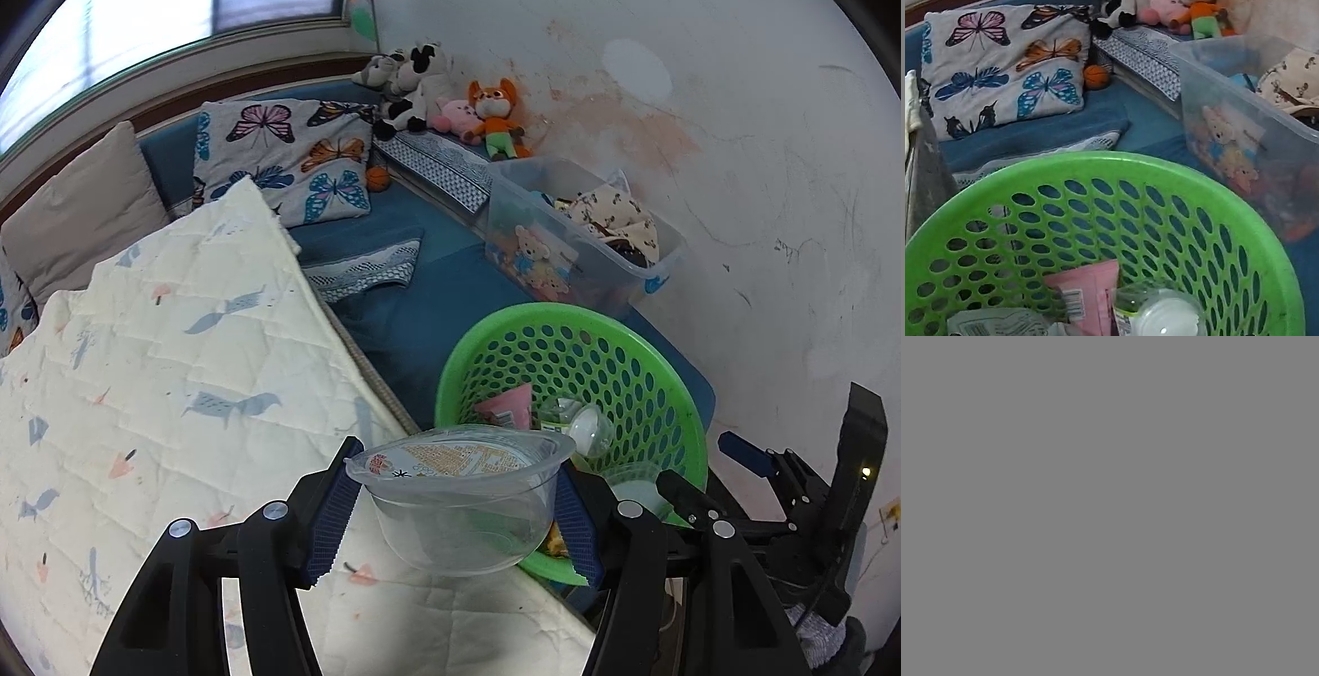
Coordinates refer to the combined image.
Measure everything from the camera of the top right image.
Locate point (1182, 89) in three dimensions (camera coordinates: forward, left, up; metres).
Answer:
(0.749, -0.152, 0.176)

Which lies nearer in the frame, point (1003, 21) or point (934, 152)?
point (934, 152)

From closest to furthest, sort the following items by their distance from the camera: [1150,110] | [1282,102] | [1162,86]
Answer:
[1282,102], [1162,86], [1150,110]

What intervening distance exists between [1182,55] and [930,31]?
2.881ft

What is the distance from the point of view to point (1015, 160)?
2.880 feet

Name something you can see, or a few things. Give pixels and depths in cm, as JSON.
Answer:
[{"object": "pink tube", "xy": [1092, 297], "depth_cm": 32.1}, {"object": "basket", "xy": [1077, 171], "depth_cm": 29.4}, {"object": "small bottle", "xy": [1165, 325], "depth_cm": 27.1}]

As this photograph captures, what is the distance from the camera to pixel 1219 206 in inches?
9.62

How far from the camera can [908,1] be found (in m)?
1.497

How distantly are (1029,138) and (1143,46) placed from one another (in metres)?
0.436

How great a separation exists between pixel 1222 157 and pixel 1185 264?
1.415ft

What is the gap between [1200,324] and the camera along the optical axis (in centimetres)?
27.2

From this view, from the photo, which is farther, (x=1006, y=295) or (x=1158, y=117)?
(x=1158, y=117)

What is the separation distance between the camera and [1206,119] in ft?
2.272

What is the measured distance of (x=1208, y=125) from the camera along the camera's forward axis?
694 millimetres

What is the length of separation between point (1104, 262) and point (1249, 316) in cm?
16.4

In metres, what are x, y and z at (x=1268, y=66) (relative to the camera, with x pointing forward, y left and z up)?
(0.793, -0.386, 0.270)

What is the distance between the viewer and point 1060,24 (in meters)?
1.136

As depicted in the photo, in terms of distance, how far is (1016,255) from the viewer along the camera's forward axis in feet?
1.012
